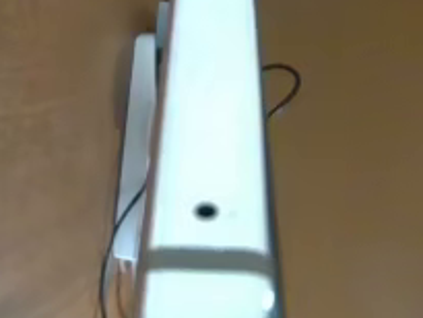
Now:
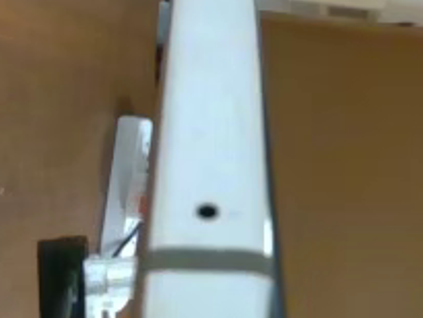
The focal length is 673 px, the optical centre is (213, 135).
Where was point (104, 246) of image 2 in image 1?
[123, 187]
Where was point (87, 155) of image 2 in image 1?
[94, 83]
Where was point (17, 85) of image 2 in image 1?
out of view
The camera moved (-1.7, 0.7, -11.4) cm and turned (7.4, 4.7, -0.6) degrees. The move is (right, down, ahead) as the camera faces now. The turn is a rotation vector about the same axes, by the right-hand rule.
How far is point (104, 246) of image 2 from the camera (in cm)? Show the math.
Match in image 1: (123, 187)
Lens distortion: small
With the camera's turn undone = (123, 187) rotated by (-7.4, -4.7, 0.6) degrees = (63, 276)
Shift in x = 63 - 104 = -41 px
Pixels from centre = 63 - 213 = -150 px
Depth = (focal length × move right - pixels from centre × move ahead) / shift = (673 × (-1.7) - (-150) × (-11.4)) / (-41) = (-1144.1 - 1710) / (-41) = -2854.1 / (-41) = 69.6 cm
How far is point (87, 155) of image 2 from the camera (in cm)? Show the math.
Match in image 1: (94, 83)
Lens distortion: small
With the camera's turn undone = (94, 83) rotated by (-7.4, -4.7, 0.6) degrees = (36, 168)
Shift in x = 36 - 87 = -51 px
Pixels from centre = 36 - 213 = -177 px
Depth = (focal length × move right - pixels from centre × move ahead) / shift = (673 × (-1.7) - (-177) × (-11.4)) / (-51) = (-1144.1 - 2017.8) / (-51) = -3161.9 / (-51) = 62.0 cm
